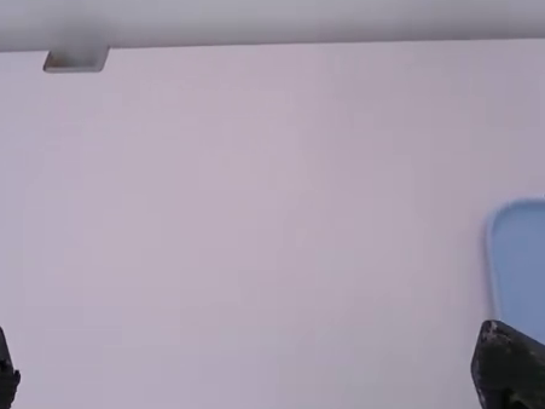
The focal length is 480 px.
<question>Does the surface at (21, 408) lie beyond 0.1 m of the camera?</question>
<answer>yes</answer>
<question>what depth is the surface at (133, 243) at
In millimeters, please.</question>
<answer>Depth: 360 mm.</answer>
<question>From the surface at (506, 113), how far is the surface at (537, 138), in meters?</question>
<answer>Close to 0.031 m.</answer>
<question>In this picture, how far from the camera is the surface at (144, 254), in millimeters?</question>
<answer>Roughly 355 mm.</answer>
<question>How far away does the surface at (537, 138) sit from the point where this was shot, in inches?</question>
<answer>About 15.2 in from the camera.</answer>
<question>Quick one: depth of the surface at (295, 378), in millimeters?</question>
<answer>310 mm from the camera.</answer>
